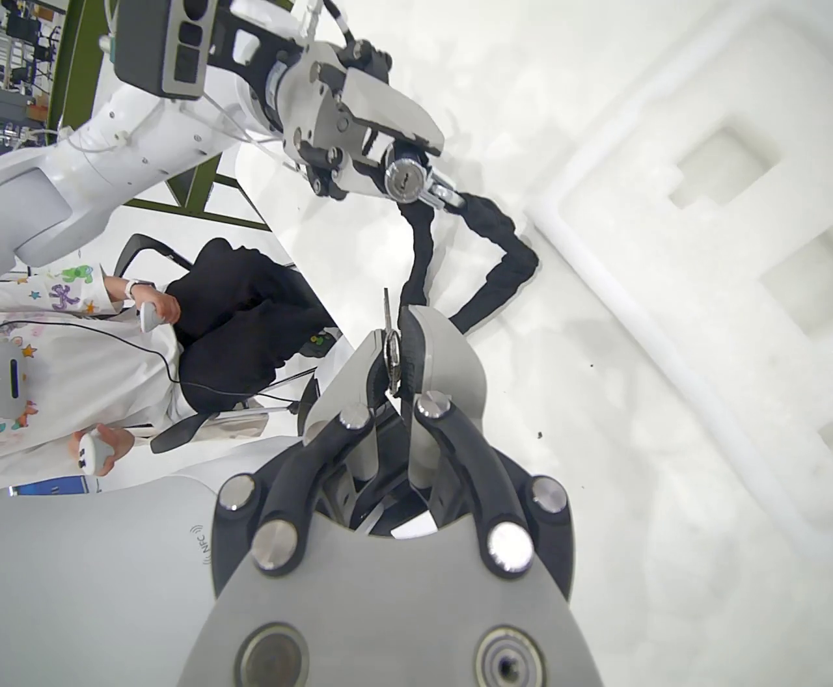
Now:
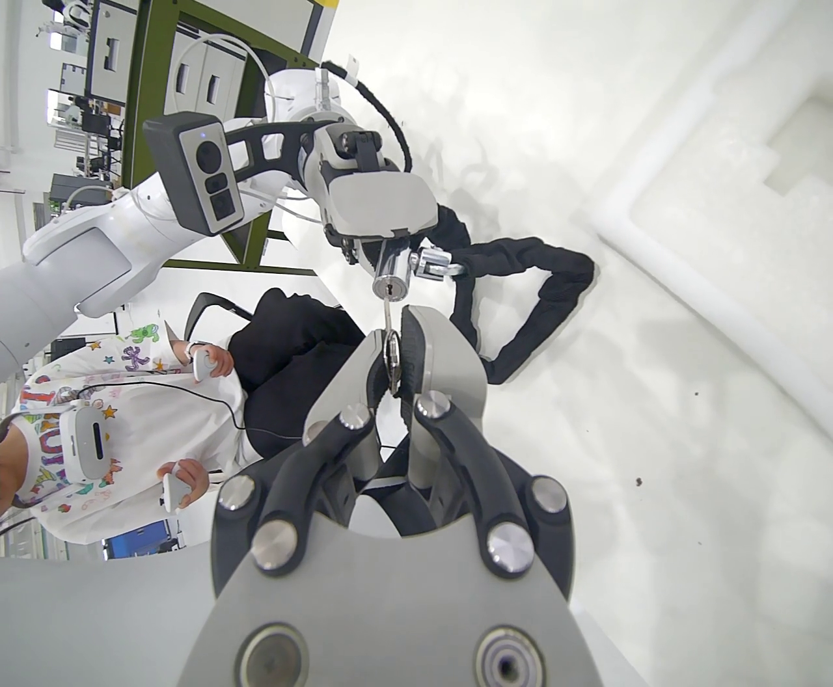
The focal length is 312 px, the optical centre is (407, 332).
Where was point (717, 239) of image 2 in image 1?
[623, 239]
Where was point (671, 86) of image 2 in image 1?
[613, 101]
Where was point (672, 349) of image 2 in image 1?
[579, 329]
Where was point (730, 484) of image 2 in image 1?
[610, 443]
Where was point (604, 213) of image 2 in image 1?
[539, 204]
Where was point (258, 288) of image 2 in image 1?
[199, 236]
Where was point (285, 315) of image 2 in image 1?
[230, 268]
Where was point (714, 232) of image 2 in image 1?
[622, 233]
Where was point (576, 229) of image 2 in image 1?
[517, 217]
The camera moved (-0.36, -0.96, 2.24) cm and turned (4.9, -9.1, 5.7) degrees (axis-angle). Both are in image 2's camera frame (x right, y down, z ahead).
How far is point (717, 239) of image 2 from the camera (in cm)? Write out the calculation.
Same point in image 1: (623, 239)
Lens distortion: too large to triangulate
Estimated depth ~ 16.1 cm
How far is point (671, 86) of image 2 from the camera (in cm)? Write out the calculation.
Same point in image 1: (613, 101)
Lens distortion: too large to triangulate
Estimated depth ~ 18.8 cm
